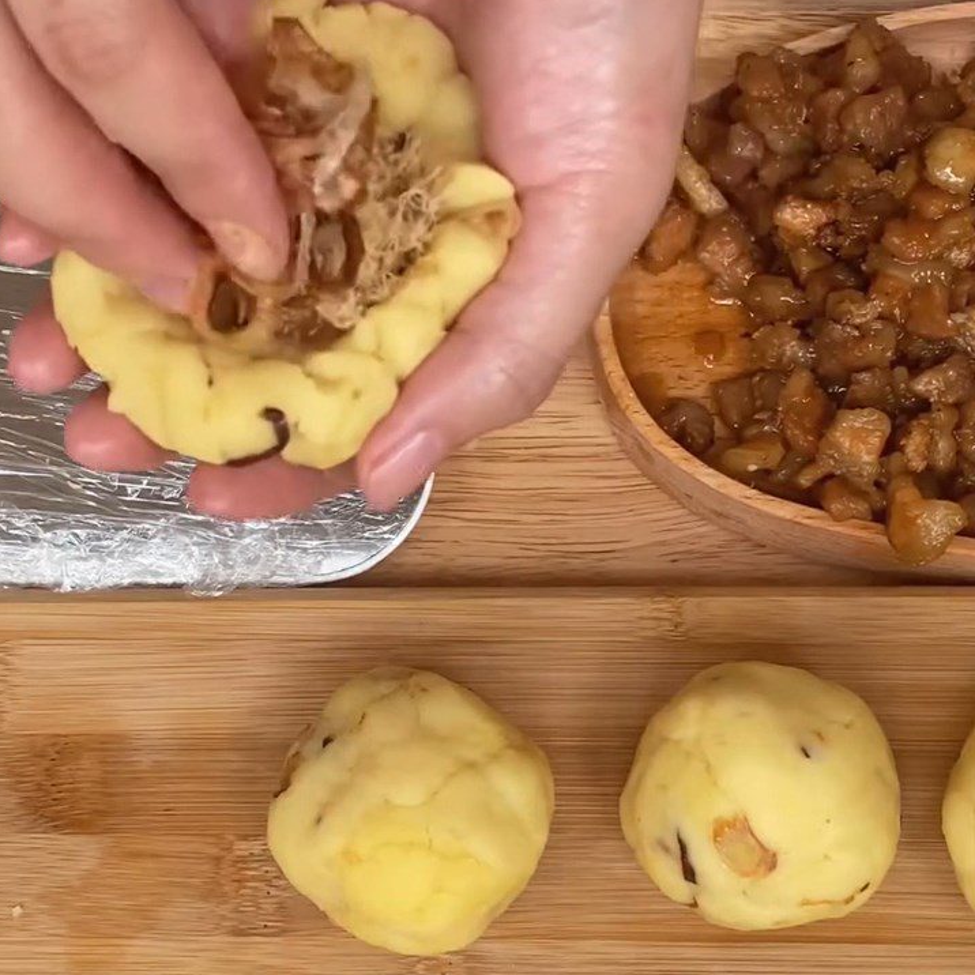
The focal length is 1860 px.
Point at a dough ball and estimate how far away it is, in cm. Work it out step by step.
Position in the image: (346, 253)
Edge pixels: (183, 454), (448, 41)
Apparent size = sqrt((448 - 183)^2 + (454 - 41)^2) = 491 px
Real size ≈ 6.4 cm
Depth = focal length * real size / apparent size = 1860 * 6.4 / 491 = 24.2 cm
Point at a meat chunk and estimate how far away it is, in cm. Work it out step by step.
Position in the image: (850, 448)
Edge pixels: (802, 486), (884, 414)
Apparent size = sqrt((884 - 802)^2 + (486 - 414)^2) = 109 px
Real size ≈ 1.8 cm
Depth = focal length * real size / apparent size = 1860 * 1.8 / 109 = 30.7 cm
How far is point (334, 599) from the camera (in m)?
0.300
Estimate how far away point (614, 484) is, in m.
0.313
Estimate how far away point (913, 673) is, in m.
0.297
